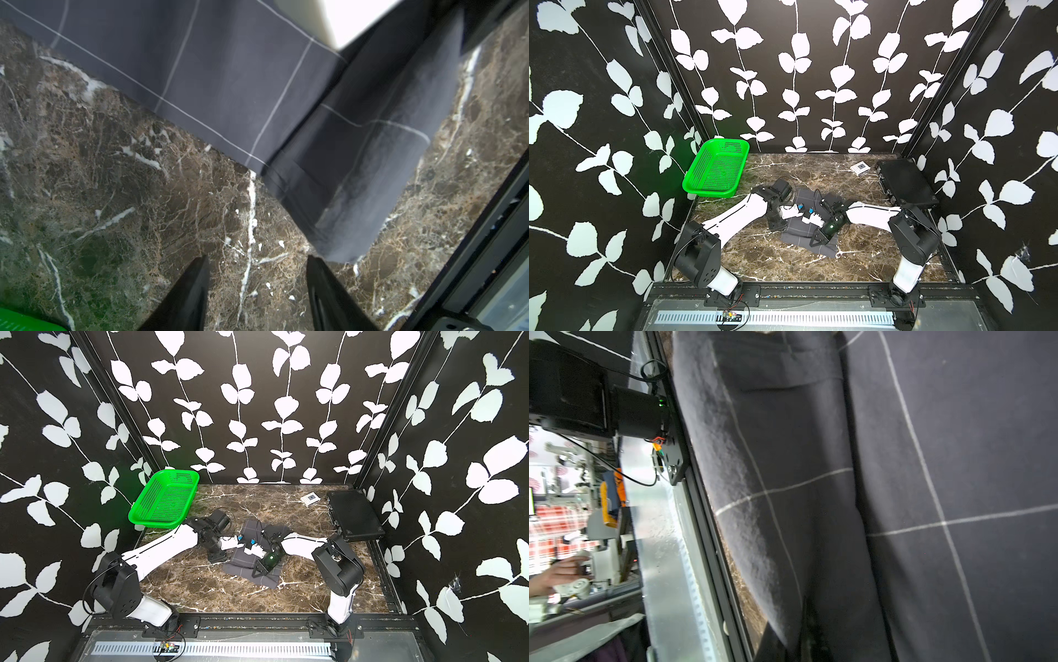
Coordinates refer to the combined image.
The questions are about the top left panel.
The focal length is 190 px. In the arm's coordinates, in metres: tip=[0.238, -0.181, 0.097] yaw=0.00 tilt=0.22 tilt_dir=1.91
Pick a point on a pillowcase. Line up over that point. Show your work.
Pillowcase: pixel (229, 86)
Spot straight below the gripper: (268, 193)
Offset right in the image ≈ -0.030 m
Offset up in the image ≈ 0.090 m
Image right, in the arm's axes = (cos(yaw), sin(yaw)) = (cos(0.00), sin(0.00)) = (1.000, 0.000)
Image up, in the arm's axes = (-sin(yaw), cos(yaw)) = (0.000, 1.000)
Move = offset right × image right + offset up × image up = -0.030 × (1.000, 0.000) + 0.090 × (0.000, 1.000) = (-0.030, 0.090) m
Goal = tip + move = (0.238, -0.181) + (-0.030, 0.090) = (0.208, -0.091) m
Distance to move = √((-0.030)² + 0.090²) = 0.095 m
Already lined up (within 0.02 m)? 0.095 ≥ 0.02, so no
